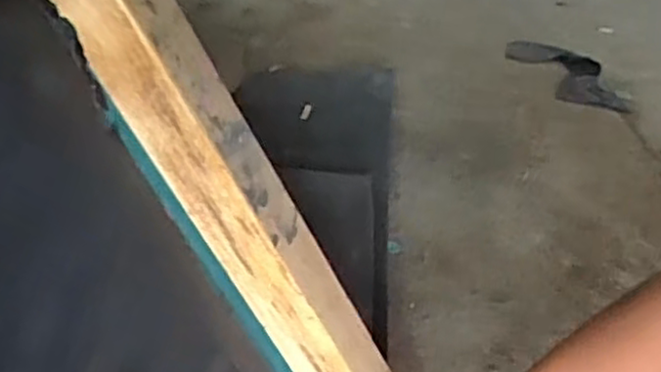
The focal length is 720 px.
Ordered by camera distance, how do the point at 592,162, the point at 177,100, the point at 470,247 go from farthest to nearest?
the point at 592,162, the point at 470,247, the point at 177,100

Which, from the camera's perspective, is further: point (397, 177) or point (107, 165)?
point (397, 177)

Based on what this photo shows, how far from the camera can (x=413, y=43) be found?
4.046ft

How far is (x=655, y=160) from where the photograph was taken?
3.213 feet

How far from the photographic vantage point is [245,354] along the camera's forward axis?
0.39 metres

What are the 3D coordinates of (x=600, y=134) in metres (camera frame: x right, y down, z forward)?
(0.394, -0.075, 1.031)

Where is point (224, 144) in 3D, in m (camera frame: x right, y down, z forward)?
(-0.051, -0.020, 0.349)

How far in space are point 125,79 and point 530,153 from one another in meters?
0.71

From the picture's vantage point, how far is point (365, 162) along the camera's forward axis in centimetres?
88.0

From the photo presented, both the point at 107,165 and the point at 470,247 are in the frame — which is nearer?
the point at 107,165

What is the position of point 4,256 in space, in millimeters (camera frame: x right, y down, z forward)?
(-122, 26, 278)

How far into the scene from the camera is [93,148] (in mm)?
327

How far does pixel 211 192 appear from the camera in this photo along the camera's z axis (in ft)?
1.17

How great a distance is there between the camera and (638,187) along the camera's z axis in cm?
92.1

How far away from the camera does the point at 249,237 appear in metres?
0.37

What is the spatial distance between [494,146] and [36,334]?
2.477ft

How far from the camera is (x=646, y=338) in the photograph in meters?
0.32

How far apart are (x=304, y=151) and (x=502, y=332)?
32.9 cm

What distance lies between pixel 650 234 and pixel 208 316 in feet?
2.02

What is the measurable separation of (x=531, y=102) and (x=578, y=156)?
0.459 feet

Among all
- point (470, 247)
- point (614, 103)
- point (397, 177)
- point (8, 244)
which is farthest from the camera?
point (614, 103)

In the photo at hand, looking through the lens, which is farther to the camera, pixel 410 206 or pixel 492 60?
pixel 492 60

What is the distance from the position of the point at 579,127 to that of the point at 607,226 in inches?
10.09
